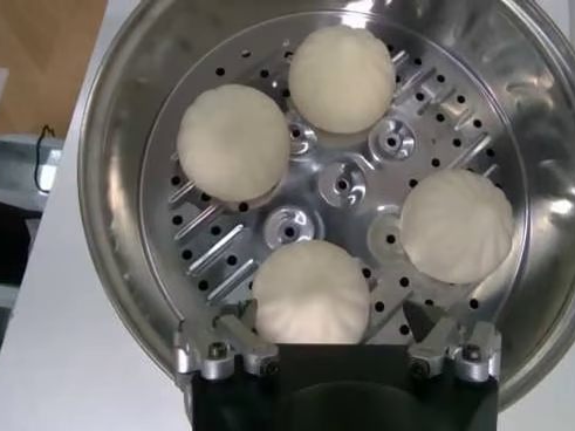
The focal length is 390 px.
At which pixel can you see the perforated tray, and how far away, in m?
(339, 182), 0.281 m

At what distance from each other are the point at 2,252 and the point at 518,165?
3.153 ft

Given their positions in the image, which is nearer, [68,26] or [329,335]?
[329,335]

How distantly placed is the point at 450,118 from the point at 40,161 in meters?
1.08

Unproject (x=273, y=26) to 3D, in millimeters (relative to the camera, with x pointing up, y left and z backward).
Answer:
(146, 10, -303)

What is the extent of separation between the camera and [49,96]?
1.28m

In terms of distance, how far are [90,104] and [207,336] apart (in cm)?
14.0

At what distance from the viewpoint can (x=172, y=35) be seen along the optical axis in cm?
25.0

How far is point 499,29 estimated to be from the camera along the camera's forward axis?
0.24 meters

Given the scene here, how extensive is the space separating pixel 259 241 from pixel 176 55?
5.40 inches

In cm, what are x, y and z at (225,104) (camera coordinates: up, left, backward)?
(6.9, 3.8, -24.7)

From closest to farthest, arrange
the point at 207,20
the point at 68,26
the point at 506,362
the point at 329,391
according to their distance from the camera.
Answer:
the point at 329,391, the point at 506,362, the point at 207,20, the point at 68,26

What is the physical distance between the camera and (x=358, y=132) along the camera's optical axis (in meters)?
0.29

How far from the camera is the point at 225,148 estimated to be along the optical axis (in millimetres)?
243

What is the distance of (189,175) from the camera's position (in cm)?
25.6

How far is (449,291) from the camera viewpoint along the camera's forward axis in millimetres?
265

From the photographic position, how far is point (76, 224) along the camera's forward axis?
42.7 cm
